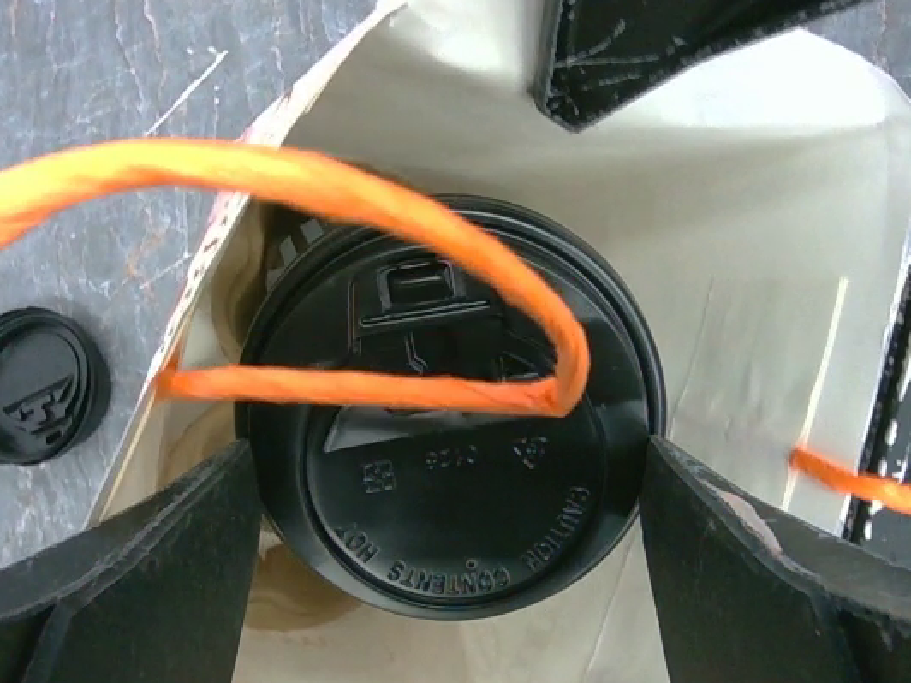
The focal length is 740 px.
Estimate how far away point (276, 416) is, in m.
0.141
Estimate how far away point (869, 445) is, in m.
0.342
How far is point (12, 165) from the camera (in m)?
0.455
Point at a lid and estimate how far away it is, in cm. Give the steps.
Location: (33, 379)
Endpoints: (29, 308), (29, 463)
Size in the image = 463 - 308 = 155 px
Physical size ≈ 9.1 cm
Distance = focal length × physical size / size in the image = 740 × 9.1 / 155 = 43.4 cm
